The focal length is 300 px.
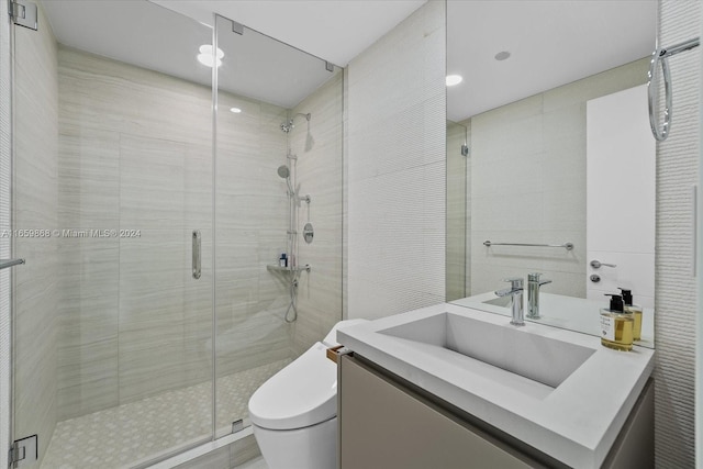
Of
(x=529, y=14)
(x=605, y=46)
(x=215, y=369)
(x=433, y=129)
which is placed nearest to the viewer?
(x=605, y=46)

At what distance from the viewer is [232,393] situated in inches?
66.6

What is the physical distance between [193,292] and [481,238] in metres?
1.54

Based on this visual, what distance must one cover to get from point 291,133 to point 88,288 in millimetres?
1362

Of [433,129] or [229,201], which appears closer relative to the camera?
[433,129]

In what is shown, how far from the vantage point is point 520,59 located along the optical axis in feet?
3.59

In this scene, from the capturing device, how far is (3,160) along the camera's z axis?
3.68 feet

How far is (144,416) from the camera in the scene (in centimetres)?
158

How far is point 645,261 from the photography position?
0.79 meters

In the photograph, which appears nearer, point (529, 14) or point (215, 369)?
point (529, 14)

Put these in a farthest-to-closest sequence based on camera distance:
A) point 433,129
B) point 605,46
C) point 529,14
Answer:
point 433,129 > point 529,14 > point 605,46

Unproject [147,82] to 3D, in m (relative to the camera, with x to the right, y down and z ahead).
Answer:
(-1.10, -0.82, 1.61)

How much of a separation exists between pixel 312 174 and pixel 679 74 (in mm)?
1605

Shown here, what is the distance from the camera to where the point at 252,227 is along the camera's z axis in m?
1.77

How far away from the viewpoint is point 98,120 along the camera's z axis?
146cm

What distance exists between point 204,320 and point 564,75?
1.98 m

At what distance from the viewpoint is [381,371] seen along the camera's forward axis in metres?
0.82

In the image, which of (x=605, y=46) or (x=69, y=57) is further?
(x=69, y=57)

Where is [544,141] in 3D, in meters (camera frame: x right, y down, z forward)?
(0.66, -0.32, 1.02)

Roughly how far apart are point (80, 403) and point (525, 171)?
89.6 inches

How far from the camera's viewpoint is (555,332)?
35.7 inches

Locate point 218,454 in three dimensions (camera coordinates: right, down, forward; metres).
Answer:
(-0.67, 1.10, 1.49)

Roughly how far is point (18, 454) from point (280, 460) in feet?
3.51
